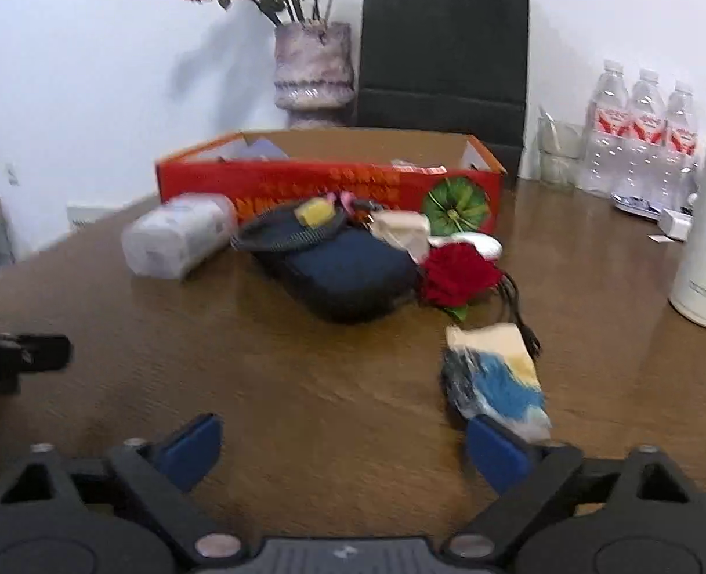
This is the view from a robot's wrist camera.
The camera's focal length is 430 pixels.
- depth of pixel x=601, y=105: 55 centimetres.
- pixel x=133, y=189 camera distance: 102 centimetres.
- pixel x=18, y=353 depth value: 13 centimetres.
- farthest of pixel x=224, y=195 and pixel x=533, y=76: Pixel x=533, y=76.
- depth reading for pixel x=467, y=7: 51 centimetres.
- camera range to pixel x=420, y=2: 53 centimetres.
